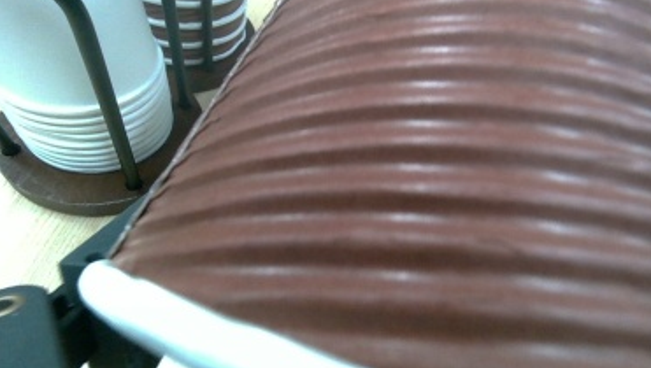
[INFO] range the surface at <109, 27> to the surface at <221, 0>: 0.095 meters
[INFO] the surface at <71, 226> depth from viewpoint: 0.199 meters
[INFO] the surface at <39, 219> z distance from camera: 0.198 meters
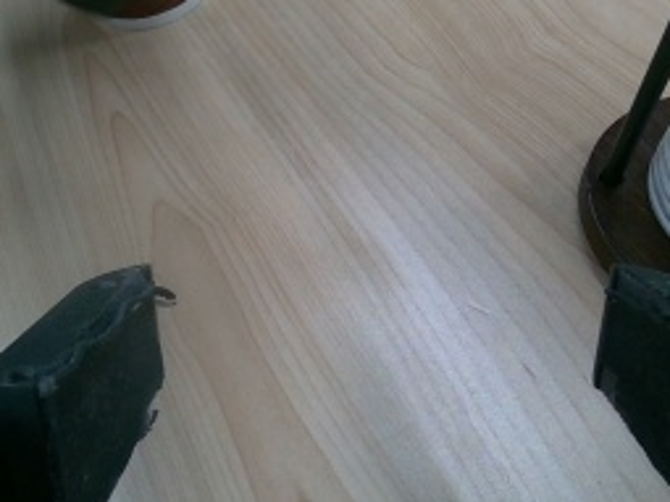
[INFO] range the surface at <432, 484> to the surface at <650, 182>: 0.126 meters
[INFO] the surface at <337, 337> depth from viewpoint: 0.191 meters
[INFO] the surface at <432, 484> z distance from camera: 0.164 meters
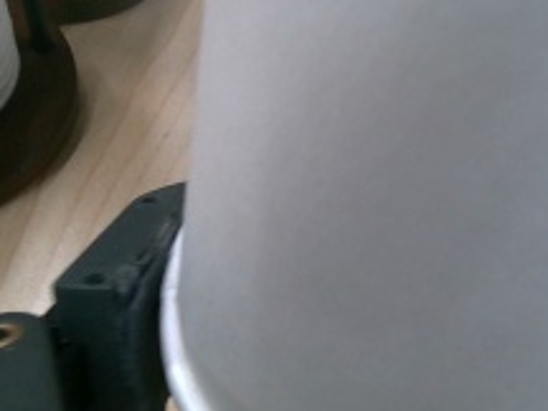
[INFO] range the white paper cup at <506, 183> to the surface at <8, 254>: 0.171 meters
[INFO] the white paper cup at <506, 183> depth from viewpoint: 0.045 meters
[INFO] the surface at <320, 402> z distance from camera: 0.063 meters
